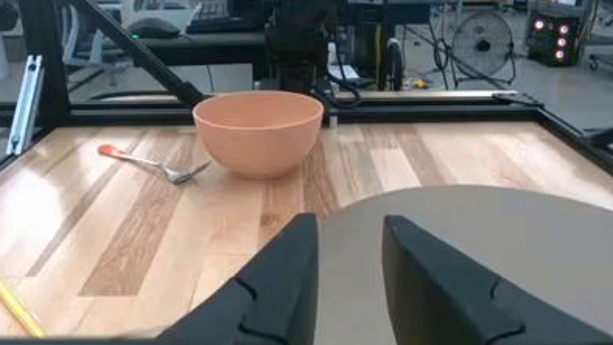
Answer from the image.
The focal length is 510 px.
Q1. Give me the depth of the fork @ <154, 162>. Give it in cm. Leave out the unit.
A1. 60.8

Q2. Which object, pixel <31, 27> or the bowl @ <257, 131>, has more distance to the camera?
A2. pixel <31, 27>

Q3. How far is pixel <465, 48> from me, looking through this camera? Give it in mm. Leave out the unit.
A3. 4446

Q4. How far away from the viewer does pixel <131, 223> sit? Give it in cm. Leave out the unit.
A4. 48.7

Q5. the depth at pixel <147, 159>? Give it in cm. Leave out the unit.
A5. 62.9

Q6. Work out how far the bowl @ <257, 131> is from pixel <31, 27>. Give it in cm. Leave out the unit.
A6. 41.5

